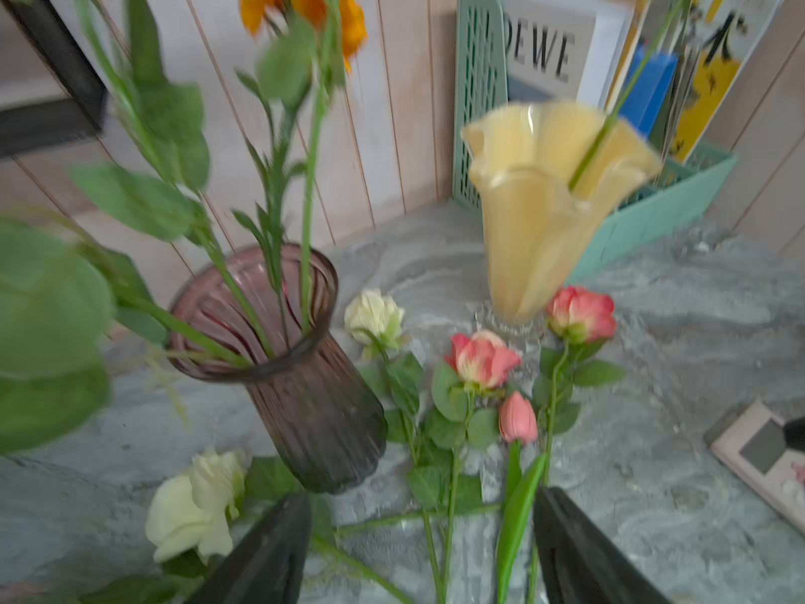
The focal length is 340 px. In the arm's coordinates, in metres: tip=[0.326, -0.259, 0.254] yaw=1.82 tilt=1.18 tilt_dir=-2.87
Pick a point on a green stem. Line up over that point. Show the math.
Green stem: pixel (361, 567)
Where the gripper would land: (438, 579)
Gap right in the picture ≈ -0.064 m
Gap up in the picture ≈ 0.007 m
Picture right, in the arm's axes = (cos(yaw), sin(yaw)) = (cos(1.82), sin(1.82)) = (-0.247, 0.969)
Picture up, in the arm's axes = (-sin(yaw), cos(yaw)) = (-0.969, -0.247)
Move = gap right × picture right + gap up × picture up = -0.064 × (-0.247, 0.969) + 0.007 × (-0.969, -0.247) = (0.009, -0.064) m
Target = tip + move = (0.326, -0.259) + (0.009, -0.064) = (0.335, -0.323) m
Distance to move = √(0.009² + (-0.064)²) = 0.065 m
Lined up to begin with (within 0.02 m)? 0.065 ≥ 0.02, so no
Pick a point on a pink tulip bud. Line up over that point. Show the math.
Pink tulip bud: pixel (518, 422)
Where the gripper would land: (438, 579)
Gap right in the picture ≈ 0.081 m
Gap up in the picture ≈ 0.110 m
Picture right, in the arm's axes = (cos(yaw), sin(yaw)) = (cos(1.82), sin(1.82)) = (-0.247, 0.969)
Picture up, in the arm's axes = (-sin(yaw), cos(yaw)) = (-0.969, -0.247)
Move = gap right × picture right + gap up × picture up = 0.081 × (-0.247, 0.969) + 0.110 × (-0.969, -0.247) = (-0.127, 0.051) m
Target = tip + move = (0.326, -0.259) + (-0.127, 0.051) = (0.199, -0.208) m
Distance to move = √((-0.127)² + 0.051²) = 0.137 m
Lined up to begin with (within 0.02 m)? 0.137 ≥ 0.02, so no
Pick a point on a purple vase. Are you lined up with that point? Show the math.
Purple vase: pixel (321, 411)
Where the gripper would land: (438, 579)
Gap right in the picture ≈ -0.078 m
Gap up in the picture ≈ 0.082 m
Picture right, in the arm's axes = (cos(yaw), sin(yaw)) = (cos(1.82), sin(1.82)) = (-0.247, 0.969)
Picture up, in the arm's axes = (-sin(yaw), cos(yaw)) = (-0.969, -0.247)
Move = gap right × picture right + gap up × picture up = -0.078 × (-0.247, 0.969) + 0.082 × (-0.969, -0.247) = (-0.060, -0.096) m
Target = tip + move = (0.326, -0.259) + (-0.060, -0.096) = (0.266, -0.355) m
Distance to move = √((-0.060)² + (-0.096)²) = 0.113 m
Lined up (within 0.02 m)? 0.113 ≥ 0.02, so no
